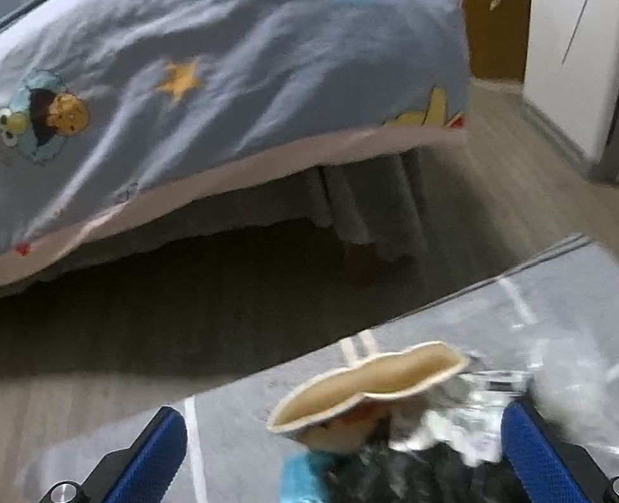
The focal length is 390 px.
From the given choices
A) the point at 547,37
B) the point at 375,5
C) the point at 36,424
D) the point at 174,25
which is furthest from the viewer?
the point at 547,37

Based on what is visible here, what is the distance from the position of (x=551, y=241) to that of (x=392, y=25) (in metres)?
0.517

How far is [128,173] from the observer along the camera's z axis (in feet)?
1.268

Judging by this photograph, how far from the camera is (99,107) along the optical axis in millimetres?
370

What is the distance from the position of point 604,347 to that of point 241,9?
0.412 metres

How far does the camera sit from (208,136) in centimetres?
35.7

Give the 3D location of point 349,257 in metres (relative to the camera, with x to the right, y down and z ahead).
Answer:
(0.060, 0.009, 0.582)

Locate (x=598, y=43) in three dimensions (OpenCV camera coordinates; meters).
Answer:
(0.579, -0.466, 0.568)

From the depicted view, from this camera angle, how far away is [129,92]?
35.9 cm

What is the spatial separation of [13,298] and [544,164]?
1.291 meters

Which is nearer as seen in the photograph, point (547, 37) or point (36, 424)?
point (36, 424)

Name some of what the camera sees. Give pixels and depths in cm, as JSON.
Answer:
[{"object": "squashed paper cup", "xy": [371, 388], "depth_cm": 16.7}, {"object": "bed", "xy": [155, 88], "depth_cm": 35.3}]

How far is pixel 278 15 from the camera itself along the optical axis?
30.6 centimetres

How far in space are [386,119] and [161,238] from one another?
335mm

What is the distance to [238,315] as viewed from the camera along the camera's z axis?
23.48 inches

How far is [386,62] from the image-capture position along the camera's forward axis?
30.2 cm

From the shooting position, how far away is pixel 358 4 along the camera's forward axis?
0.288 m

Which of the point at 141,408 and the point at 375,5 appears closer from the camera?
the point at 375,5
